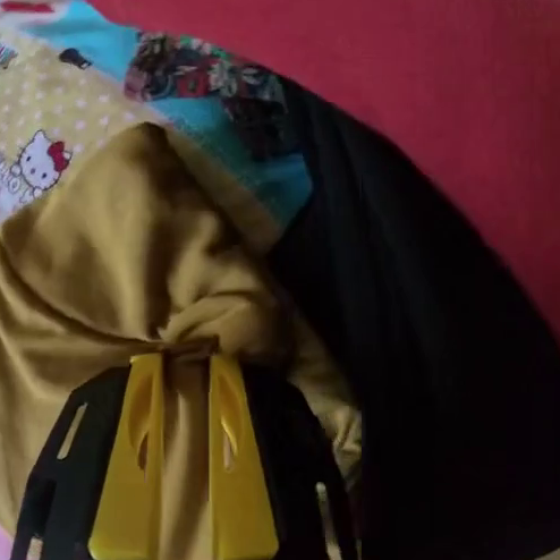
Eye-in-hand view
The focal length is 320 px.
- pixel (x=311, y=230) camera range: 7 in
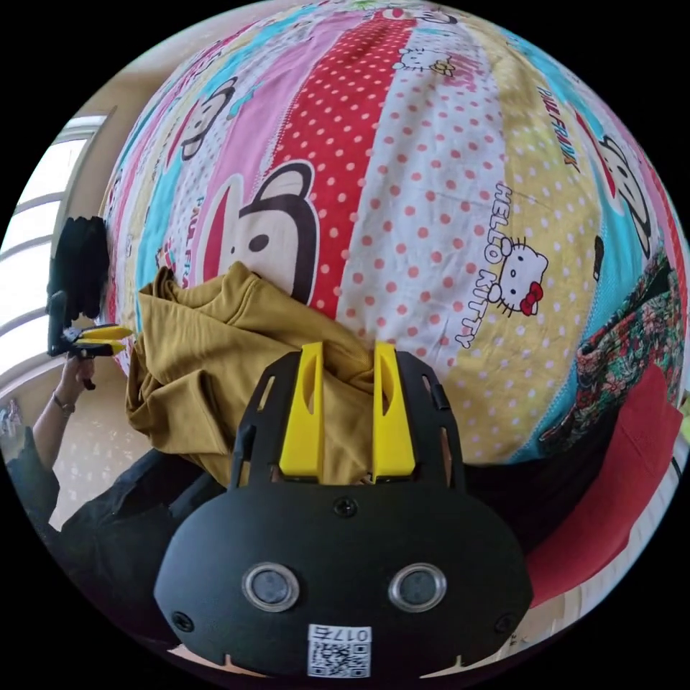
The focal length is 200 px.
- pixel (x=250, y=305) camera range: 7 in
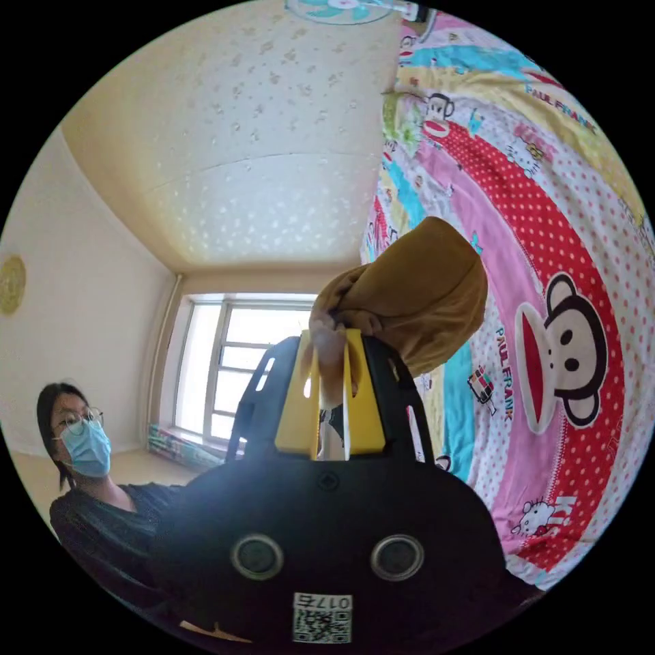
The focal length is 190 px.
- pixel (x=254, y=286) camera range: 84 in
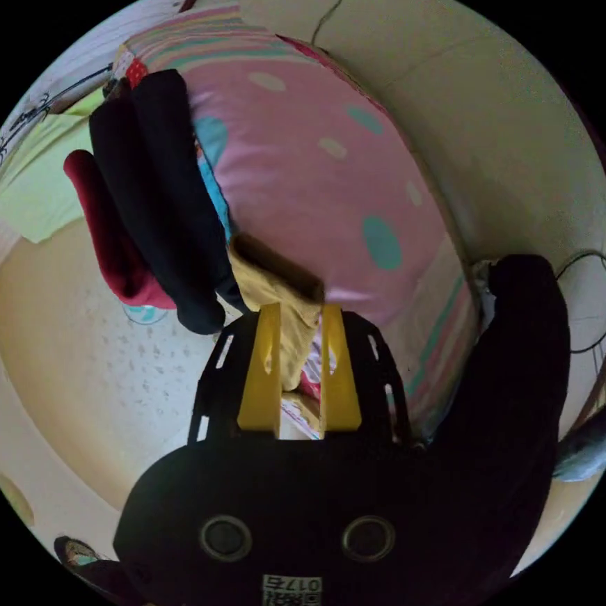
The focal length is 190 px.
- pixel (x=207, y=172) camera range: 6 in
